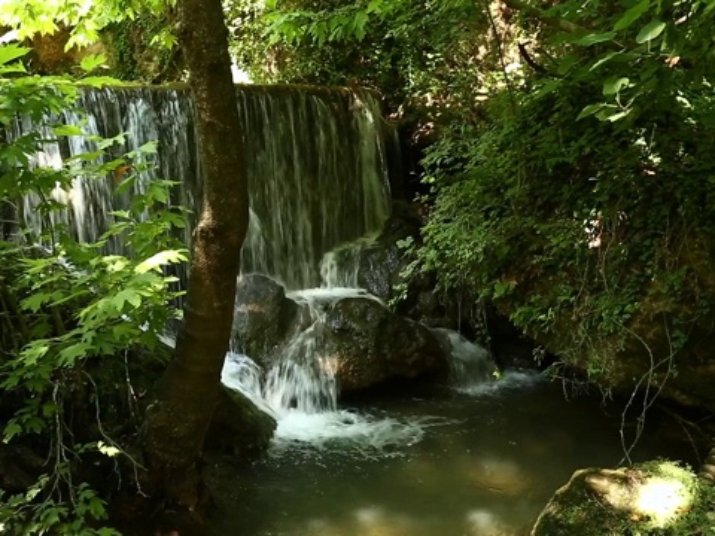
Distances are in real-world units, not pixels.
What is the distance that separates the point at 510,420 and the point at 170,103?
17.8 ft

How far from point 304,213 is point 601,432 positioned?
4.97m

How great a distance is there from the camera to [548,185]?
18.7ft

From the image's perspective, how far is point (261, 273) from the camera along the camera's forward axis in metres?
9.00

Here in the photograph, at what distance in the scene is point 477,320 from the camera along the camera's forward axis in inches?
299

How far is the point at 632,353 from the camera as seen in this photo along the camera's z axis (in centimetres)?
530

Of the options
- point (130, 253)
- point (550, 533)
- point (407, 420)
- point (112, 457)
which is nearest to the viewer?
point (550, 533)

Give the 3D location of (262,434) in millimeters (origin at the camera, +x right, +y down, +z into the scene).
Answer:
(-809, 1421, 5957)

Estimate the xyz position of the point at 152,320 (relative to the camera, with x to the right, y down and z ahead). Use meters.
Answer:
(-1.02, 0.26, 3.45)

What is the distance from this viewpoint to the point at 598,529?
135 inches

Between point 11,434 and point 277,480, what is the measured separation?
238 cm

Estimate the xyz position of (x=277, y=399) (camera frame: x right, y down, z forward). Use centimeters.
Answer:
(-80, 132, 698)

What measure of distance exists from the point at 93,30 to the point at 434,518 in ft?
14.2

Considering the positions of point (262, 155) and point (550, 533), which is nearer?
point (550, 533)

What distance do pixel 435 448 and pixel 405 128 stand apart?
5.53 metres

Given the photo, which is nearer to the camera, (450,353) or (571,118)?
(571,118)

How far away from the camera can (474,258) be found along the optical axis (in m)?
5.80

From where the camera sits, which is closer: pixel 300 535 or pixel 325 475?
pixel 300 535

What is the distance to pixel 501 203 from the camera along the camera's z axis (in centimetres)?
596

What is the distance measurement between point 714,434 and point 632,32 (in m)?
3.42

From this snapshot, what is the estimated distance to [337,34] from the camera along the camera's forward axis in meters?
4.85

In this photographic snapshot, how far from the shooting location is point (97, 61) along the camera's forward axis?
330 centimetres

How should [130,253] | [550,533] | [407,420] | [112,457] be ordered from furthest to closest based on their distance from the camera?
1. [130,253]
2. [407,420]
3. [112,457]
4. [550,533]
